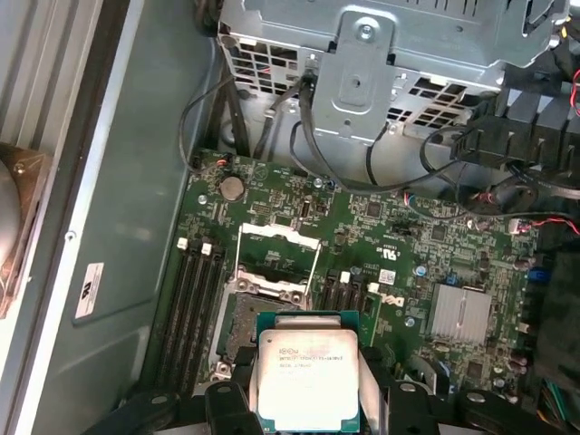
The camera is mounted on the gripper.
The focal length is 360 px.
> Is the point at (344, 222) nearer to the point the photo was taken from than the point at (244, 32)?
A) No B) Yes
A) No
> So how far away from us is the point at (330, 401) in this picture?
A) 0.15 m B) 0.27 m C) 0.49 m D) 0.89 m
A) 0.15 m
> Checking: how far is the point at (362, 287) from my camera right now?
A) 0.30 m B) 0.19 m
A) 0.30 m
